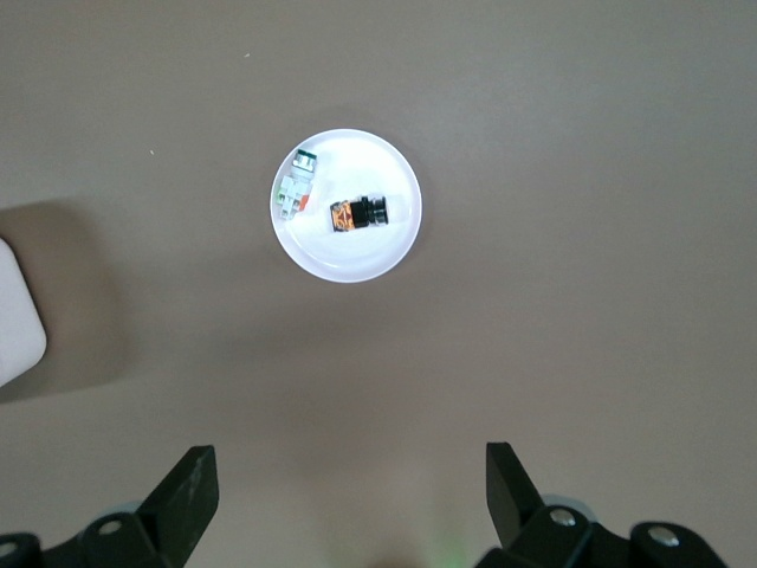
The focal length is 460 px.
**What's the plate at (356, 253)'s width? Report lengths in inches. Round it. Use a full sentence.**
The plate at (356, 253) has a width of 7 inches.

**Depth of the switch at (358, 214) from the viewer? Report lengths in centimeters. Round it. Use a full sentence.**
The switch at (358, 214) has a depth from the camera of 54 centimeters.

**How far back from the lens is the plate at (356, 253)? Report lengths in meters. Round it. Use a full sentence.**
Measured from the camera, the plate at (356, 253) is 0.58 meters away.

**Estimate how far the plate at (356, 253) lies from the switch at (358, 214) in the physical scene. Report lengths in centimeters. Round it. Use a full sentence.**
A straight line from the switch at (358, 214) to the plate at (356, 253) would be 6 centimeters long.

